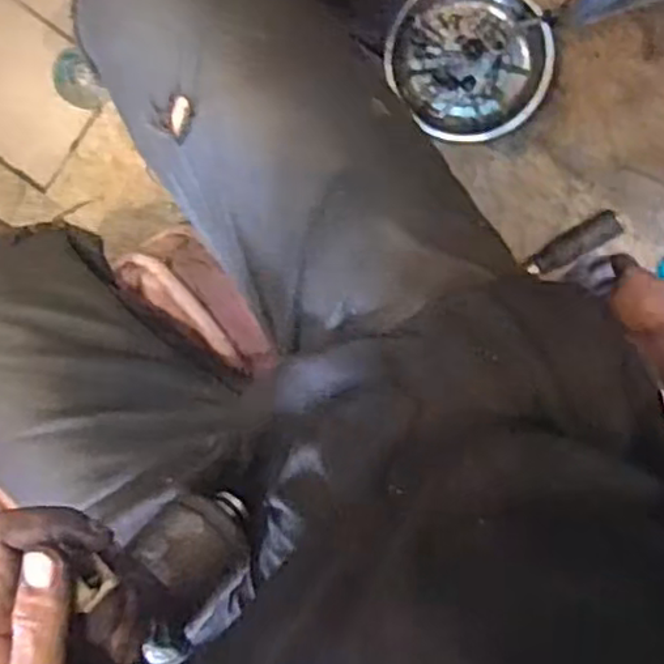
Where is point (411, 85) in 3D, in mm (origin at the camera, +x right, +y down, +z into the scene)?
(76, -240, 749)

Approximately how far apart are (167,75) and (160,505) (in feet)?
0.85

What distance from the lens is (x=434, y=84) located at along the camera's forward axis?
747 millimetres

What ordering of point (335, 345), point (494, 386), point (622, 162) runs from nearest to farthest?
point (494, 386) < point (335, 345) < point (622, 162)

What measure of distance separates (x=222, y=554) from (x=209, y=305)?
0.27 meters

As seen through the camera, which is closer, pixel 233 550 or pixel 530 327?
pixel 530 327

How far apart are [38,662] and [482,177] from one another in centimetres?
58.0

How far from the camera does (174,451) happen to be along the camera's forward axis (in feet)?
1.71

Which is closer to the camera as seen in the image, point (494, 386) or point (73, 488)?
point (494, 386)

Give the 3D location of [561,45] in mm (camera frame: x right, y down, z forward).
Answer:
(219, -275, 734)

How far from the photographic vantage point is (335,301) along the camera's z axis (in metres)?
0.45

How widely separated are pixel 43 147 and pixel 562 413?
633 millimetres

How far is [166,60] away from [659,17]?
0.51 m

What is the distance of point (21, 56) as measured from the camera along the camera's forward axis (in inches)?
31.71

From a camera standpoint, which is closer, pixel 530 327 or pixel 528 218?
pixel 530 327

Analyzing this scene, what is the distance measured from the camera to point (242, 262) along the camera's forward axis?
0.48 m

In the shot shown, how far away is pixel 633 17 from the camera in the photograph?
28.26 inches

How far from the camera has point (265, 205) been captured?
17.39 inches

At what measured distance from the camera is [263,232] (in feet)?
1.48

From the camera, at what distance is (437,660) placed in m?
0.26

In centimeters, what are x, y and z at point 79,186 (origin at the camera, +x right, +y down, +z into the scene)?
(-26.6, -15.6, 82.8)

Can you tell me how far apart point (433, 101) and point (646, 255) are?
25.2 centimetres

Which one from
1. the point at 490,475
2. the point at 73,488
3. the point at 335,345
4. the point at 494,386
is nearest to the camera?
the point at 490,475
